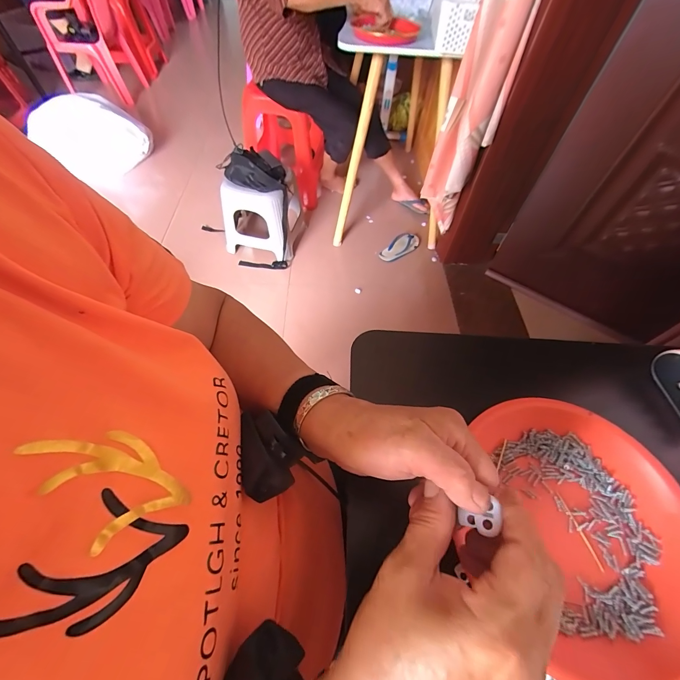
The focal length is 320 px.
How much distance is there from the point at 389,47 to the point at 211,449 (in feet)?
4.152

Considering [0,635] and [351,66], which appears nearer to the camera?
[0,635]

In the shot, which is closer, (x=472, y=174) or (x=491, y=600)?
(x=491, y=600)

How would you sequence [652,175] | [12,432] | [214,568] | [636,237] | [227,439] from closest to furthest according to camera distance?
1. [12,432]
2. [214,568]
3. [227,439]
4. [652,175]
5. [636,237]

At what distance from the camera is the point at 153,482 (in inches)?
6.52

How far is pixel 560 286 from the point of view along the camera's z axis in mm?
1327

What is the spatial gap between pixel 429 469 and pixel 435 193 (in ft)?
4.295

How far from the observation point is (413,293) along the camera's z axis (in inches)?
55.59

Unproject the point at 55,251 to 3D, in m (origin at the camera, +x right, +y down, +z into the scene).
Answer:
(-0.141, -0.044, 0.158)

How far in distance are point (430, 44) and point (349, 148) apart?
44.5cm

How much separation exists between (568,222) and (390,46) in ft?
2.870

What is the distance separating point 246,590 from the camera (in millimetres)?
200

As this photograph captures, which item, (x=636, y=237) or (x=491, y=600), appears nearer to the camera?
(x=491, y=600)

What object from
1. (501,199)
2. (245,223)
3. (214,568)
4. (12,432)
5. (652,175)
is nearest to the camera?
(12,432)

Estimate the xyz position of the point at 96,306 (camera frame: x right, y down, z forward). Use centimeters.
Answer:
(-12.7, -1.8, 16.7)

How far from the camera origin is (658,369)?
0.335 metres

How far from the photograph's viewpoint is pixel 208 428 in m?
0.200

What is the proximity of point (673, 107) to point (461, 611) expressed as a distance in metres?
1.218

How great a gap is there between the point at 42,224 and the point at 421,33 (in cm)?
130.7

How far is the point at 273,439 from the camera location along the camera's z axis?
0.229 metres

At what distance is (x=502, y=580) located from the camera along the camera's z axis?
0.483 ft

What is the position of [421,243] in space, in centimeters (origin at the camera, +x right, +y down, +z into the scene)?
(40.8, -48.1, 159.4)

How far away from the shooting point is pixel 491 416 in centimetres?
29.4
